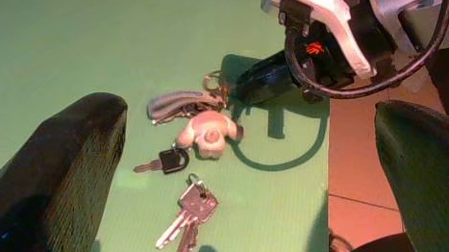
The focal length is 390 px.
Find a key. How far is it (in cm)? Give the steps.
Pixel: (172, 160)
Opposite edges: (135, 167), (188, 157)
Apparent size = sqrt((188 - 135)^2 + (167 - 157)^2) = 54 px
Actual size ≈ 4.0 cm
Depth = focal length * actual size / apparent size = 390 * 4.0 / 54 = 28.9 cm
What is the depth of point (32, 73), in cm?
34.3
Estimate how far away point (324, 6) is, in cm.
25.9
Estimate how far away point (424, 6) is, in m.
0.252
